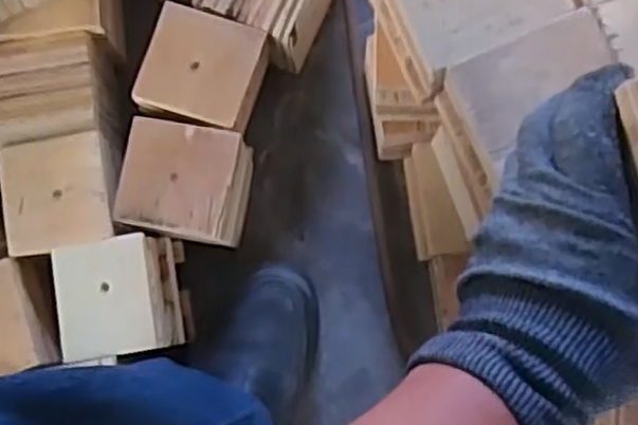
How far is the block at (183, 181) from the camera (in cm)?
65.6
